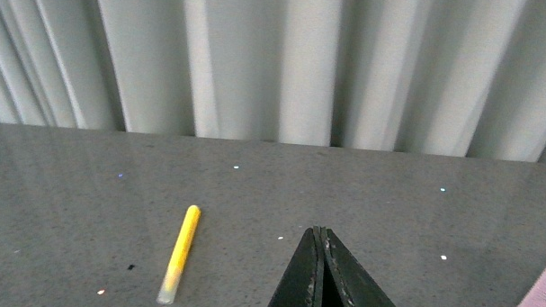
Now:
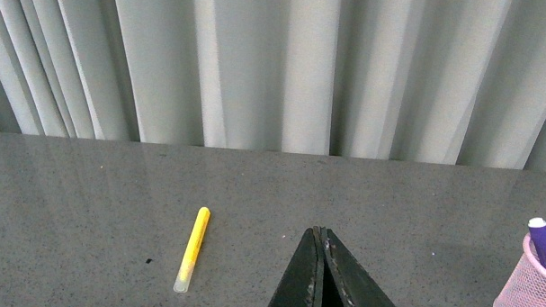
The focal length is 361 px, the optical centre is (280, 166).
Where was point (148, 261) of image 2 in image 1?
[131, 267]
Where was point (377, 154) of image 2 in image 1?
[381, 145]
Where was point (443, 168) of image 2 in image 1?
[452, 161]
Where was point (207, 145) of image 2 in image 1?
[198, 135]
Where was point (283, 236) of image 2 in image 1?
[280, 238]
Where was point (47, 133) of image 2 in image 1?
[25, 122]
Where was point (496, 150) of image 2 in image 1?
[508, 142]
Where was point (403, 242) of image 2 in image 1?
[411, 244]
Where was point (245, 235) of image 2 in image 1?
[238, 237]
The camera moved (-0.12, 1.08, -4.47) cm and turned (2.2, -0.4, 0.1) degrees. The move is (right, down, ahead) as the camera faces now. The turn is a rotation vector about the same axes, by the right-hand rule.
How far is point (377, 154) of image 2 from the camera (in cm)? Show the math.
In image 1: (381, 145)
Lens distortion: small
With the camera's turn undone = (381, 145) rotated by (-2.2, 0.4, -0.1) degrees = (384, 159)
Shift in x = 384 - 377 = 7 px, too small to triangulate
Depth by eye ≈ 65.9 cm
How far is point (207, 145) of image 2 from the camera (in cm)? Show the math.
In image 1: (198, 135)
Lens distortion: small
With the camera's turn undone = (198, 135) rotated by (-2.2, 0.4, -0.1) degrees = (201, 149)
Shift in x = 201 - 207 = -6 px, too small to triangulate
Depth by eye ≈ 68.1 cm
